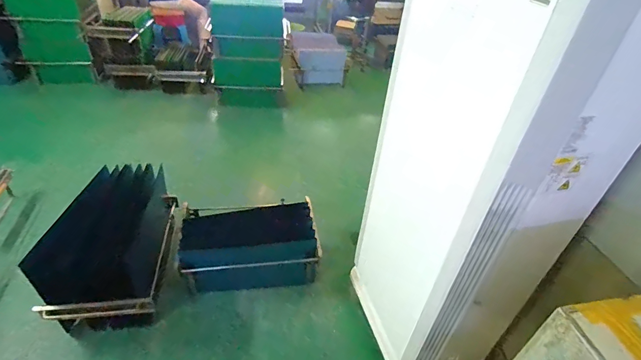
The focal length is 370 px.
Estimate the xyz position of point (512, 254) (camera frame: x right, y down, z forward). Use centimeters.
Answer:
(56.0, 21.7, 106.6)

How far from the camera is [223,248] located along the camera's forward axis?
1861mm

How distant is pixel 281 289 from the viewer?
2001mm

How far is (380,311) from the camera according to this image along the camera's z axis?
159.1 cm

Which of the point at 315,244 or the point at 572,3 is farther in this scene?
the point at 315,244

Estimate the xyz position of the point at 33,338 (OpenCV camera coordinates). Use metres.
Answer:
(-1.243, 0.689, 1.585)

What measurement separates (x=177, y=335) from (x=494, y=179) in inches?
60.55

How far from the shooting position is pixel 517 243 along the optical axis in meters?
1.022

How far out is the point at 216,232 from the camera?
6.184 feet

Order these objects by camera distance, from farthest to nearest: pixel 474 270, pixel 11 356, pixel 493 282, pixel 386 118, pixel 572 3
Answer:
pixel 11 356
pixel 386 118
pixel 493 282
pixel 474 270
pixel 572 3

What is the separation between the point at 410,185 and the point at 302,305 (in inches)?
38.82

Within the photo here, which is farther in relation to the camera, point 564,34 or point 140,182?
point 140,182

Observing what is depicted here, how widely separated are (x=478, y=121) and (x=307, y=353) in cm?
127.8

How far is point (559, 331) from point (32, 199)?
2.676 meters

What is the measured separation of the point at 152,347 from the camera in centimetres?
163.7

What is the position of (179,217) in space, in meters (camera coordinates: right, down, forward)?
(-0.764, 0.204, 1.977)

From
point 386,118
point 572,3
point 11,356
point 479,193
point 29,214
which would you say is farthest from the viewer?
point 29,214

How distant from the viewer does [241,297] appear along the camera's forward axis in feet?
5.981

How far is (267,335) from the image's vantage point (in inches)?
66.69

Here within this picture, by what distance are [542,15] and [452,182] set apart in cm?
51.4

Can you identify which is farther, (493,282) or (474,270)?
(493,282)

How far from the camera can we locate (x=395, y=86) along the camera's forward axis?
1.213m

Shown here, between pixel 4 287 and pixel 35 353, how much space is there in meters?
0.408
